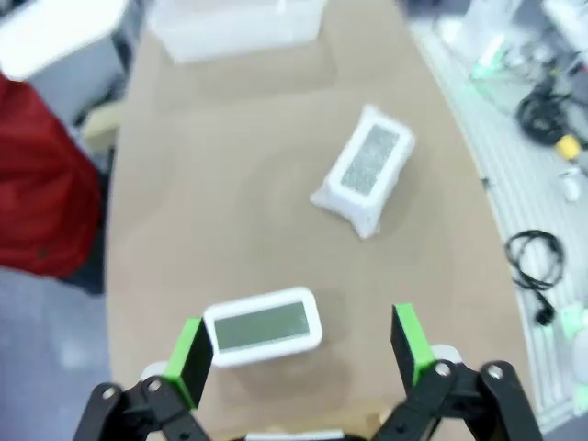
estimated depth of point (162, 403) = 3 inches.
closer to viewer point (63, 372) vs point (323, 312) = Point (323, 312).
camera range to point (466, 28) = 27 inches.
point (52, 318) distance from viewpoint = 53 inches.
